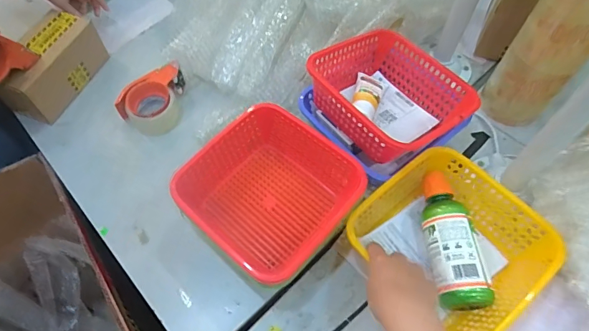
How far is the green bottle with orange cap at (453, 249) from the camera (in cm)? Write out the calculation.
Endpoints: (432, 171), (472, 309)
True size ≈ 20.8 cm
Apparent size = √((472 - 432)² + (309 - 171)²) = 144 px
Focal length ≈ 400 px
Distance from the camera = focal length · true size / apparent size = 400 · 20.8 / 144 = 57.8 cm
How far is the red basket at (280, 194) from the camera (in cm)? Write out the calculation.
Endpoints: (321, 134), (215, 245)
True size ≈ 23.9 cm
Apparent size = √((321 - 215)² + (245 - 134)²) = 153 px
Distance from the camera = focal length · true size / apparent size = 400 · 23.9 / 153 = 62.5 cm
